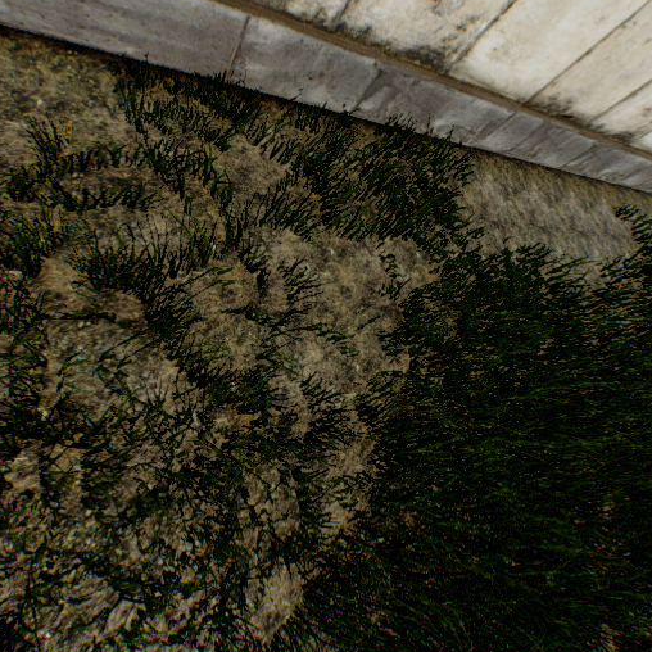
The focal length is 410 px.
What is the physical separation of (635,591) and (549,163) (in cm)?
503

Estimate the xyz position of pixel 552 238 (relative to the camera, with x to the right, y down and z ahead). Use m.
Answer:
(3.09, -1.21, 5.38)

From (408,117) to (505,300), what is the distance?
6.95ft

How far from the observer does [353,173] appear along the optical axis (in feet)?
12.7

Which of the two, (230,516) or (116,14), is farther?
(116,14)

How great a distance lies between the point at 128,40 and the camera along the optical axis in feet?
8.97

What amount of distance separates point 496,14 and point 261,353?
3223 millimetres

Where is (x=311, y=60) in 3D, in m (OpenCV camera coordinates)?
(-0.12, -2.13, 3.15)

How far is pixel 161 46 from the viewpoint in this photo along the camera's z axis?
2819 mm

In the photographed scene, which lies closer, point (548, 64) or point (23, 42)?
point (23, 42)

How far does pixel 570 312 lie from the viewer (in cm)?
456

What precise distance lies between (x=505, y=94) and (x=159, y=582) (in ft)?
16.1

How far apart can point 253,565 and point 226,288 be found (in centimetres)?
174

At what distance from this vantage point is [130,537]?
2297 mm

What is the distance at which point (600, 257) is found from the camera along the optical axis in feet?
19.4

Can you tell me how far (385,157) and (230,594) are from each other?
12.4 feet

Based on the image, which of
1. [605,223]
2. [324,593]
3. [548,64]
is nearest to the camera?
[324,593]

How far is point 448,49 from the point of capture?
10.8ft

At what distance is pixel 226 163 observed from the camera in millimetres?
3213

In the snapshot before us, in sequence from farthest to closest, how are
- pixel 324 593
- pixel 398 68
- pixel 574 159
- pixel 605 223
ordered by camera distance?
pixel 605 223 → pixel 574 159 → pixel 398 68 → pixel 324 593

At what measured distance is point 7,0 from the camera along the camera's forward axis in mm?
2376

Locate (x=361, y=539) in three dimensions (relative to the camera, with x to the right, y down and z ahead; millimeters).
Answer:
(226, 1315, 2657)
